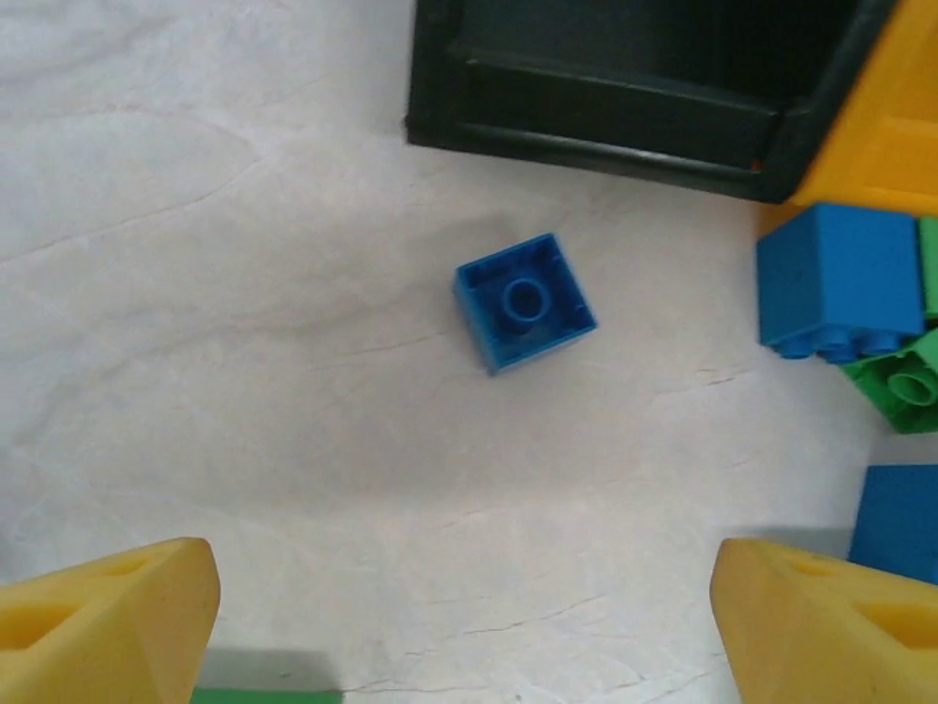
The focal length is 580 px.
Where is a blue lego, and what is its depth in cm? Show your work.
Location: (839, 275)
Edge pixels: (836, 206), (843, 363)
Size in the image = √((843 - 836)² + (363 - 206)²) = 157 px
True size ≈ 5.0 cm
Depth = focal length × true size / size in the image = 580 × 5.0 / 157 = 18.5 cm
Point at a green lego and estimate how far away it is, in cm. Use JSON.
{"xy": [900, 382], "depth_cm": 18.3}
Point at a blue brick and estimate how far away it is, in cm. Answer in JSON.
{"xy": [897, 519], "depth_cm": 17.2}
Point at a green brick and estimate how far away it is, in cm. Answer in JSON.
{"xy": [929, 223], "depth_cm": 17.6}
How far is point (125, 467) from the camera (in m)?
0.167
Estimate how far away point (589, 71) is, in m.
0.158
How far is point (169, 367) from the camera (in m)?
0.174
